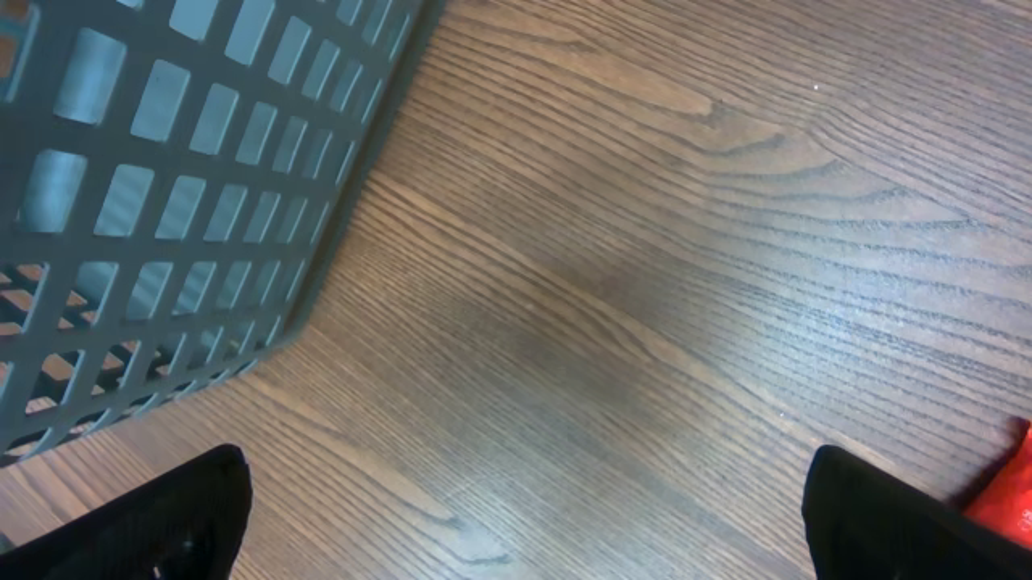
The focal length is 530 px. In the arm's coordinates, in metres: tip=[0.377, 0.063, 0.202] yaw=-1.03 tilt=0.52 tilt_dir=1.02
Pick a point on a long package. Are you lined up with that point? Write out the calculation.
Long package: at (1007, 493)
Spot straight below the gripper: (611, 354)
Offset right in the picture ~ 0.181 m
Offset up in the picture ~ -0.056 m
Picture right, in the arm's axes = (cos(yaw), sin(yaw)) = (cos(-1.03), sin(-1.03)) = (0.515, -0.857)
Picture up, in the arm's axes = (-sin(yaw), cos(yaw)) = (0.857, 0.515)
Move = offset right * picture right + offset up * picture up = 0.181 * (0.515, -0.857) + (-0.056) * (0.857, 0.515) = (0.045, -0.184) m
Target = tip + move = (0.377, 0.063) + (0.045, -0.184) = (0.422, -0.121) m
Distance to move = sqrt(0.045**2 + (-0.184)**2) = 0.189 m
Lined up (within 0.02 m)? 0.189 >= 0.02, so no
